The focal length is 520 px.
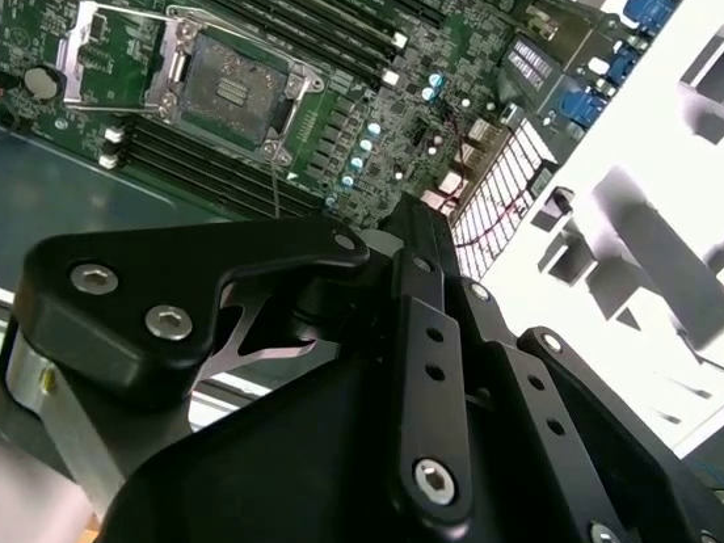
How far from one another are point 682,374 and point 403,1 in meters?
0.407

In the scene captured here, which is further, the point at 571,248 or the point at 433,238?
the point at 571,248

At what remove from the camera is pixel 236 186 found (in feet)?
1.211

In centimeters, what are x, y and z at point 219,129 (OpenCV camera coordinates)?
(-9.5, -9.5, 34.7)

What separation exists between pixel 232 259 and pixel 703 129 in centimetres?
36.2

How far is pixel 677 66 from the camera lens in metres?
0.171

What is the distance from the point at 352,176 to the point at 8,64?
23.3 cm

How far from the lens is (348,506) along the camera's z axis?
6.6 cm

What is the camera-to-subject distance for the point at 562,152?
220 mm

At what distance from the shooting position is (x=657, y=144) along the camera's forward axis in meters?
0.349

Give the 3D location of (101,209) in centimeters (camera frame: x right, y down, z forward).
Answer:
(-16.8, -4.0, 33.7)

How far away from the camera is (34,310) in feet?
0.238

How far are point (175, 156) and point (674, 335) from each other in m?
0.430

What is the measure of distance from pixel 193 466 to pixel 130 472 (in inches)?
0.42

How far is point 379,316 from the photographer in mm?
109

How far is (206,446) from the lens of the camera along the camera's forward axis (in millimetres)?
66

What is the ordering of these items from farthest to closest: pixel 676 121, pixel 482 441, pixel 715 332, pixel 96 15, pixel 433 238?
pixel 676 121 → pixel 96 15 → pixel 715 332 → pixel 433 238 → pixel 482 441

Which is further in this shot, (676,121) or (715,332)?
(676,121)

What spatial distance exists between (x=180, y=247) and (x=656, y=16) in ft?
0.632

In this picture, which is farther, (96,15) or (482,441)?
(96,15)

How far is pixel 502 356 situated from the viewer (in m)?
0.100

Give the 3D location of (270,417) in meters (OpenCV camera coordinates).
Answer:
(-0.013, 0.020, 0.073)

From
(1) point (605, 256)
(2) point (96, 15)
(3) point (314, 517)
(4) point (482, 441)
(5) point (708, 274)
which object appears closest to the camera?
(3) point (314, 517)
